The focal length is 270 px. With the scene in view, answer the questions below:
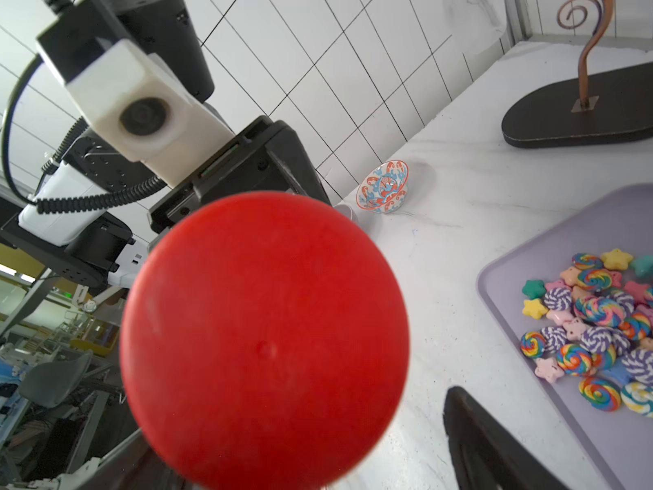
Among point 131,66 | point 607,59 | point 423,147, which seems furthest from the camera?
point 423,147

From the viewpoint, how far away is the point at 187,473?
0.048 m

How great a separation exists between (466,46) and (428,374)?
662 millimetres

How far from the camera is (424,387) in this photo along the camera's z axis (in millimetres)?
365

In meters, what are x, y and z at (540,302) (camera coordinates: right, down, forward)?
(0.249, 0.062, 0.319)

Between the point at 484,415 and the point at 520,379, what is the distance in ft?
0.982

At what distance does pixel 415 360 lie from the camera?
39.2 centimetres

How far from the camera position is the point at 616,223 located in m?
0.319

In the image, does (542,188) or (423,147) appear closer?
(542,188)

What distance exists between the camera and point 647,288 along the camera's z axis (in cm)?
26.8

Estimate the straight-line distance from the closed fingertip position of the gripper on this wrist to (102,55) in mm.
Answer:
146

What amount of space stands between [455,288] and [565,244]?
13.9cm

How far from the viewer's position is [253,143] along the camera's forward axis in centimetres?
17.6

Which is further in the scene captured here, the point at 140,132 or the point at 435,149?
the point at 435,149

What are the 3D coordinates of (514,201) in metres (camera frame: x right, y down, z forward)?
(0.287, -0.062, 0.420)

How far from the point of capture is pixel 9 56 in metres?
0.477

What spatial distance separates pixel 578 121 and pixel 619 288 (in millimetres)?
245

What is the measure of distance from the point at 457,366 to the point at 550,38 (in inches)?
25.34

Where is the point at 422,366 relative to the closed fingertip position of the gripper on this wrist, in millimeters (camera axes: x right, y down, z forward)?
(133, 107, 287)

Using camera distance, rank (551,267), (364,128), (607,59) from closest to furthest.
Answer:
1. (551,267)
2. (607,59)
3. (364,128)

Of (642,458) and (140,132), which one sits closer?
(140,132)

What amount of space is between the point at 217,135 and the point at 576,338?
377 mm

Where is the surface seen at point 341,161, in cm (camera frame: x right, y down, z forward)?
(3.9, -20.6, 72.2)

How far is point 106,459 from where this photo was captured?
2.524ft

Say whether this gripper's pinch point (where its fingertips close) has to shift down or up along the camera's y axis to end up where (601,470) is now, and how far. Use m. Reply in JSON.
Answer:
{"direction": "down", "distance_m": 0.129}

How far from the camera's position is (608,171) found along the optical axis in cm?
35.7

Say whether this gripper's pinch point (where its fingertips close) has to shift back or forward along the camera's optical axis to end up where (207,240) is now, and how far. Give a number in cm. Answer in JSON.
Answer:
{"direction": "back", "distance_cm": 4.2}
